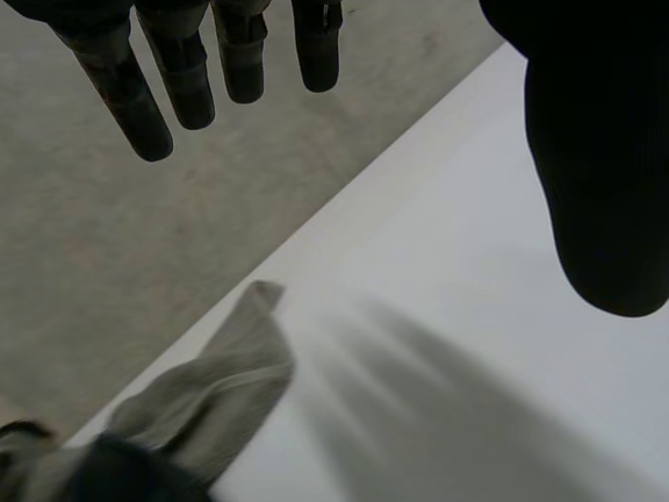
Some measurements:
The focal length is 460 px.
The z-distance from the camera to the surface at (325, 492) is 24 centimeters.
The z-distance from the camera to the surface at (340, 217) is 54 centimeters.
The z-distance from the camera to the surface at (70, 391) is 56 centimeters.
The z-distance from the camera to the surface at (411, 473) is 21 centimeters.
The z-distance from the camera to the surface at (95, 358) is 56 centimeters.
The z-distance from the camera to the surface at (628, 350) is 20 centimeters.
